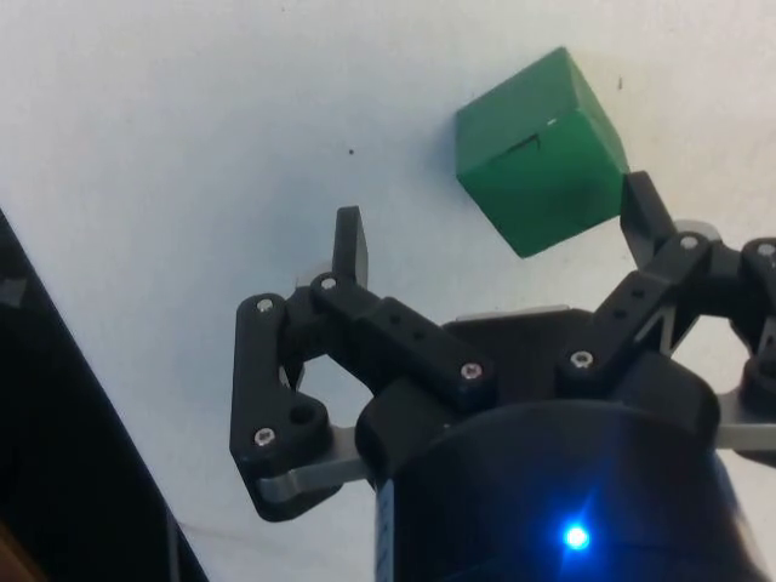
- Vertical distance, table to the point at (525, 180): 5.0 centimeters
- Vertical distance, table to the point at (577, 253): 0.0 centimeters
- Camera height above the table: 28.3 centimeters
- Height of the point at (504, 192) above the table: 5.0 centimeters
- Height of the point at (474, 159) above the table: 4.4 centimeters
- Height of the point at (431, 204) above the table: 0.0 centimeters
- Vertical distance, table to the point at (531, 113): 3.7 centimeters
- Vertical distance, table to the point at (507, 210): 5.0 centimeters
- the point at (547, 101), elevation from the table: 3.4 centimeters
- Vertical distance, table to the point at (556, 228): 5.0 centimeters
